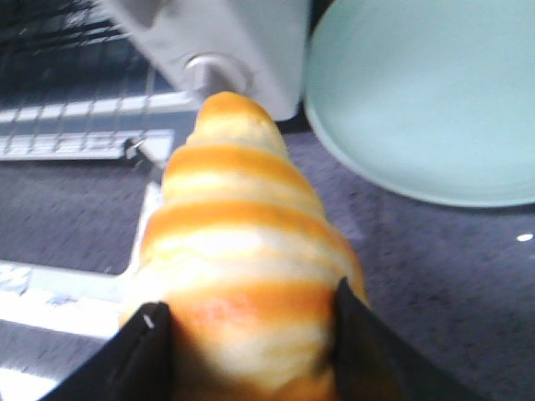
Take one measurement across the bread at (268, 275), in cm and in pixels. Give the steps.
Physical span: about 6.0 cm
Endpoints: (141, 260), (363, 287)
Span in the image = sqrt((363 - 141)^2 + (287 - 260)^2) = 224 px
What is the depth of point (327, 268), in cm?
11.2
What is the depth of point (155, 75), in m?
0.342
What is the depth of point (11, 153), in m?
0.367
